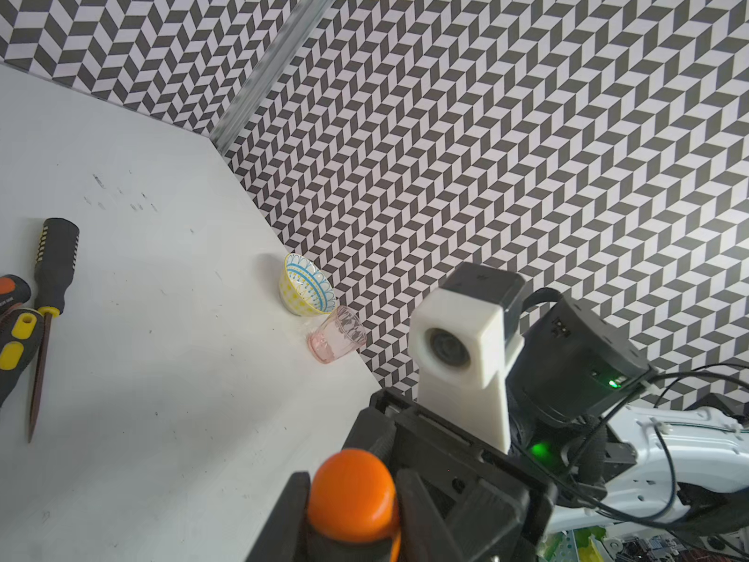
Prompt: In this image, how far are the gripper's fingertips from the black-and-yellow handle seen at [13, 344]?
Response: Roughly 26.5 cm.

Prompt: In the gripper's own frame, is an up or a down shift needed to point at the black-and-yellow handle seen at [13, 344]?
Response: Down.

